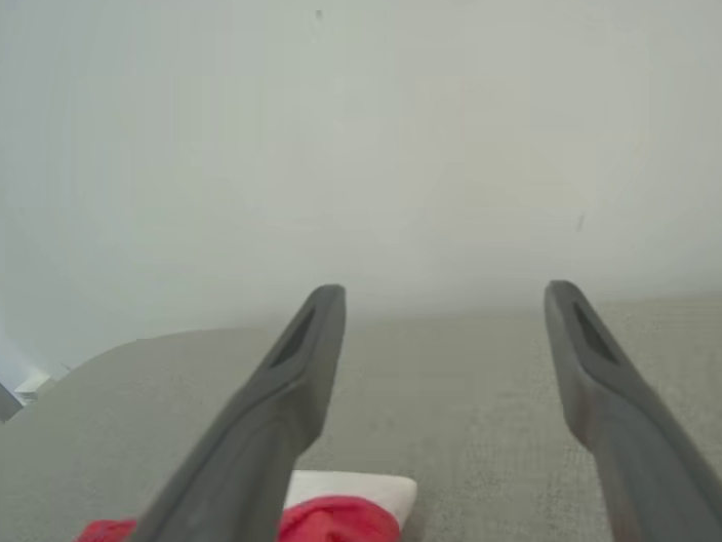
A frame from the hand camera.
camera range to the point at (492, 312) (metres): 0.543
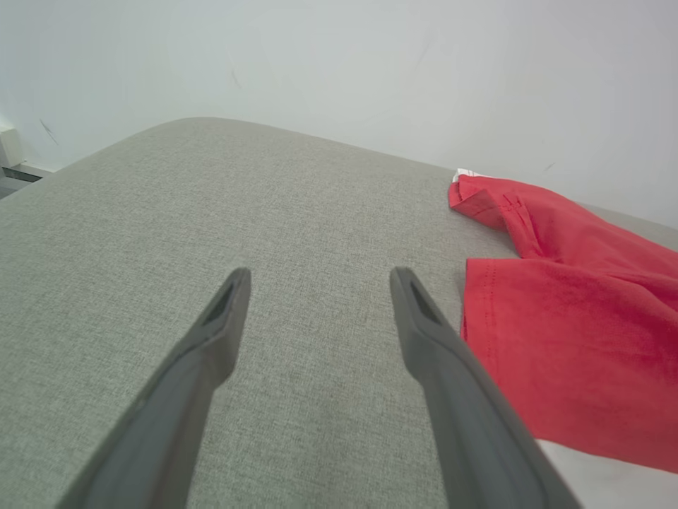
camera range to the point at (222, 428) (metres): 0.160
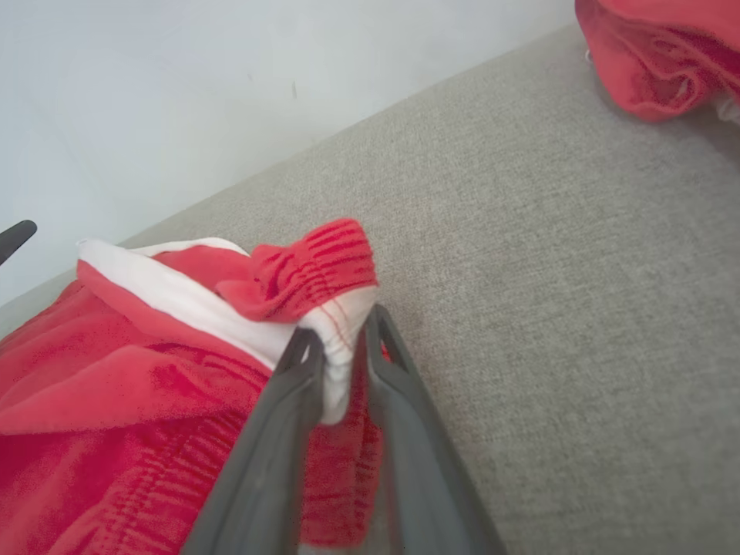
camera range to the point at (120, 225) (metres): 0.521
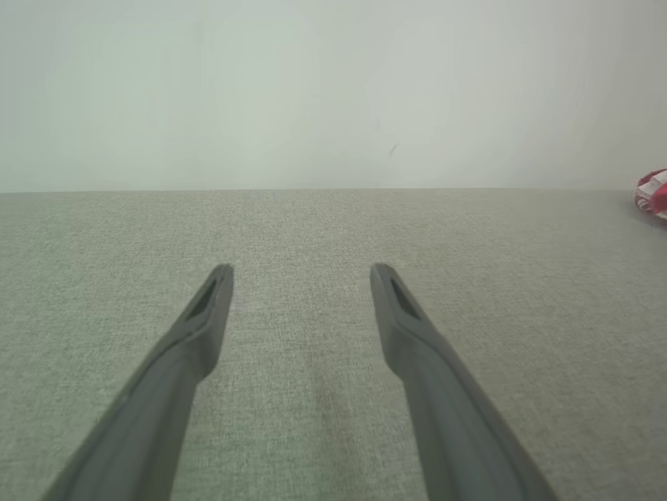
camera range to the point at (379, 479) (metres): 0.122
